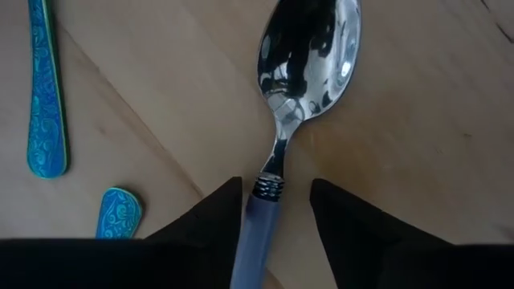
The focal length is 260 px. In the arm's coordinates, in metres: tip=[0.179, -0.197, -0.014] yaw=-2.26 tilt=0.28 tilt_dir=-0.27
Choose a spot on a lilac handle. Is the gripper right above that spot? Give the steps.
Lilac handle: pixel (256, 240)
Going straight down, the gripper lands at: (282, 192)
Error right in the picture ≈ -0.010 m
Error up in the picture ≈ -0.019 m
Picture right, in the arm's axes = (cos(yaw), sin(yaw)) = (cos(-2.26), sin(-2.26)) = (-0.636, -0.772)
Picture up, in the arm's axes = (-sin(yaw), cos(yaw)) = (0.772, -0.636)
Move = error right * picture right + error up * picture up = -0.010 * (-0.636, -0.772) + (-0.019) * (0.772, -0.636) = (-0.008, 0.020) m
New position = tip + move = (0.179, -0.197) + (-0.008, 0.020) = (0.171, -0.177) m
Distance to move = sqrt((-0.008)^2 + 0.020^2) = 0.022 m
Lined up (within 0.02 m)? 0.022 >= 0.02, so no
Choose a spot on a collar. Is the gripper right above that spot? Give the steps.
Collar: pixel (269, 187)
Going straight down, the gripper lands at: (282, 192)
Error right in the picture ≈ -0.005 m
Error up in the picture ≈ 0.004 m
Picture right, in the arm's axes = (cos(yaw), sin(yaw)) = (cos(-2.26), sin(-2.26)) = (-0.636, -0.772)
Picture up, in the arm's axes = (-sin(yaw), cos(yaw)) = (0.772, -0.636)
Move = error right * picture right + error up * picture up = -0.005 * (-0.636, -0.772) + 0.004 * (0.772, -0.636) = (0.006, 0.001) m
New position = tip + move = (0.179, -0.197) + (0.006, 0.001) = (0.185, -0.196) m
Distance to move = sqrt(0.006^2 + 0.001^2) = 0.006 m
Lined up (within 0.02 m)? 0.006 < 0.02, so yes
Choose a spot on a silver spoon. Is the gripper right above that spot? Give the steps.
Silver spoon: pixel (309, 55)
Going straight down, the gripper lands at: (282, 192)
Error right in the picture ≈ 0.010 m
Error up in the picture ≈ 0.054 m
Picture right, in the arm's axes = (cos(yaw), sin(yaw)) = (cos(-2.26), sin(-2.26)) = (-0.636, -0.772)
Picture up, in the arm's axes = (-sin(yaw), cos(yaw)) = (0.772, -0.636)
Move = error right * picture right + error up * picture up = 0.010 * (-0.636, -0.772) + 0.054 * (0.772, -0.636) = (0.035, -0.042) m
New position = tip + move = (0.179, -0.197) + (0.035, -0.042) = (0.214, -0.239) m
Distance to move = sqrt(0.035^2 + (-0.042)^2) = 0.055 m
Lined up (within 0.02 m)? 0.055 >= 0.02, so no
